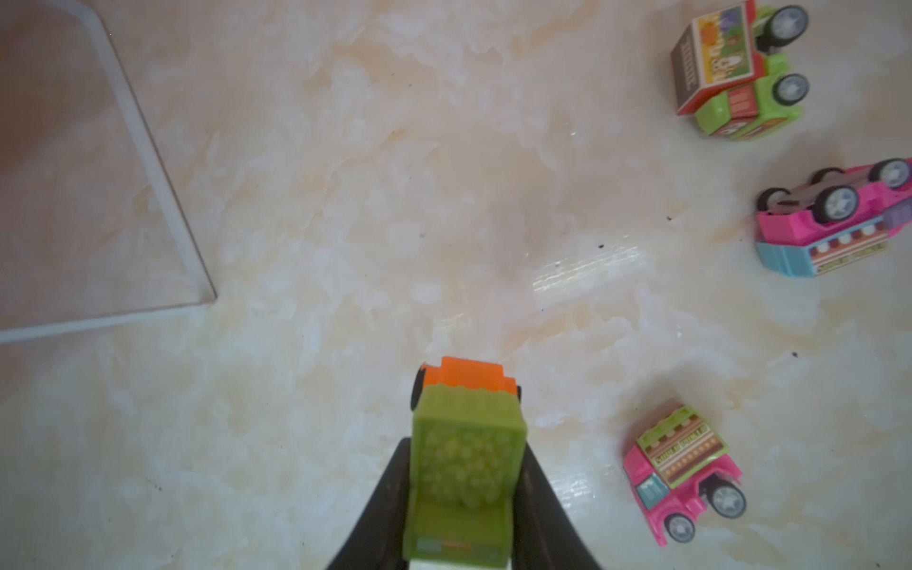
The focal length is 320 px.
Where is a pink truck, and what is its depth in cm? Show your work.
Position in the image: (679, 466)
Edge pixels: (635, 499), (726, 453)
Apparent size = sqrt((726 - 635)^2 + (499 - 453)^2) = 102 px
Real size: about 4.3 cm
Depth = focal length * real size / apparent size = 320 * 4.3 / 102 = 13.5 cm
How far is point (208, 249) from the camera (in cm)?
20.6
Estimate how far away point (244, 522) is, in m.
0.204
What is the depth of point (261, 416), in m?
0.201
